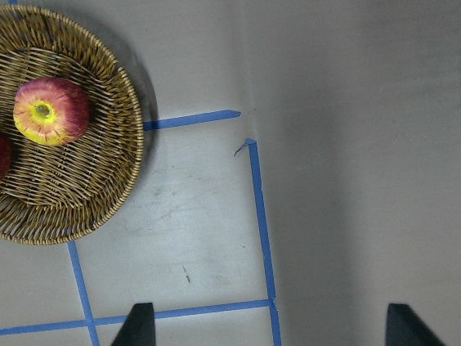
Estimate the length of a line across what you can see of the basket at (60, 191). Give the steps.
True size ≈ 24.6 cm
Edges: (55, 12), (55, 243)
Apparent size = 243 - 12 = 231 px
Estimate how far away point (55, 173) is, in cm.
44.5
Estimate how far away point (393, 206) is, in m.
0.45
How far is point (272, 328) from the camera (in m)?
0.49
